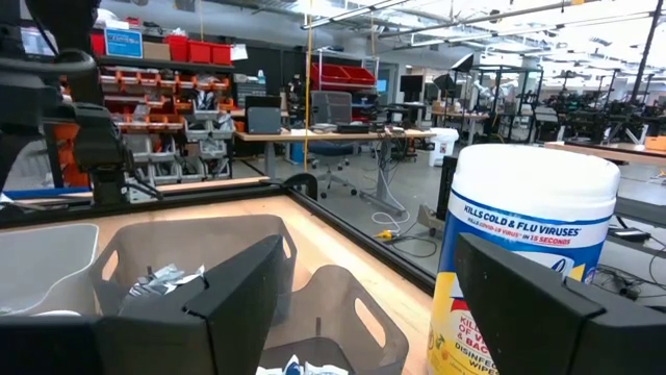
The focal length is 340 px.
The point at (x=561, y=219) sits 0.2 meters from the camera.
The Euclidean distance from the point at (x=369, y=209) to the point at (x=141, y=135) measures 1.9 meters.
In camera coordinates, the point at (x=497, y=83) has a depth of 4.7 meters.
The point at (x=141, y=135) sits 2.1 meters from the camera.
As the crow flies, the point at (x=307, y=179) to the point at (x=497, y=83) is 4.7 meters.
